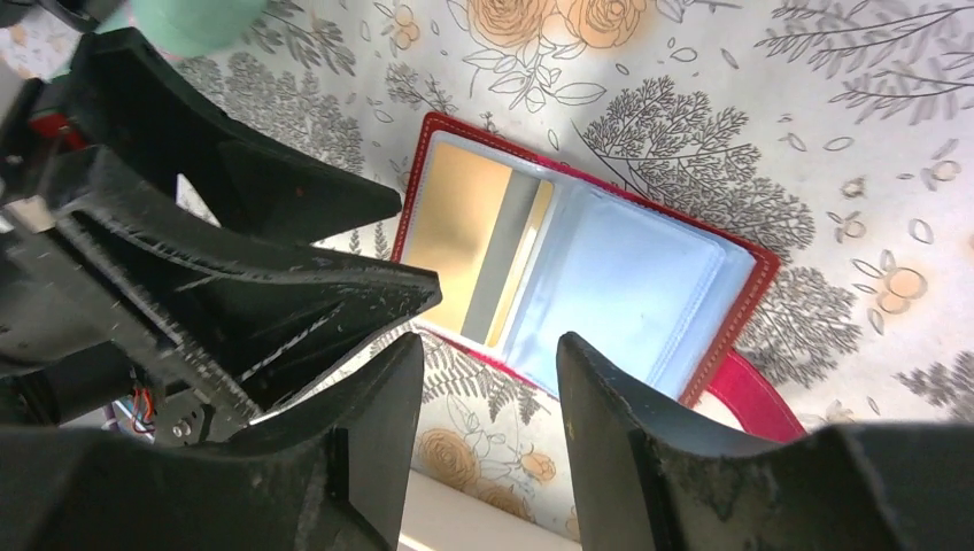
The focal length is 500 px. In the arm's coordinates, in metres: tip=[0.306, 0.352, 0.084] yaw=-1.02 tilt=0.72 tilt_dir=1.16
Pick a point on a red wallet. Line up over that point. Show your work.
Red wallet: at (481, 188)
Spot straight below the gripper: (568, 277)
Gap right in the image: about -0.040 m
Gap up in the image: about 0.036 m
Image right, in the arm's axes = (cos(yaw), sin(yaw)) = (cos(-1.02), sin(-1.02)) = (0.523, -0.852)
Image up, in the arm's axes = (-sin(yaw), cos(yaw)) = (0.852, 0.523)
Move = gap right * image right + gap up * image up = -0.040 * (0.523, -0.852) + 0.036 * (0.852, 0.523) = (0.010, 0.053) m
Goal = tip + move = (0.306, 0.352) + (0.010, 0.053) = (0.316, 0.405) m
Distance to move = sqrt(0.010^2 + 0.053^2) = 0.054 m
Lined up already (within 0.02 m)? 0.054 >= 0.02, so no
